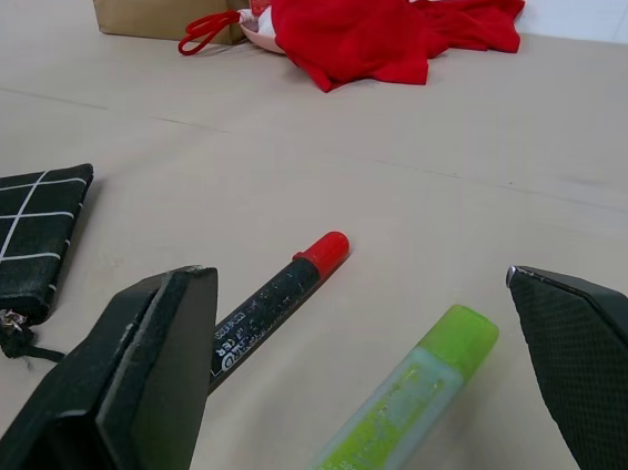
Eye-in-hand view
- How far off is the red marker near 277,299 from the spot at pixel 532,335 (inches)? Roughly is fine. Tell me briefly.
- Looks like 5 inches.
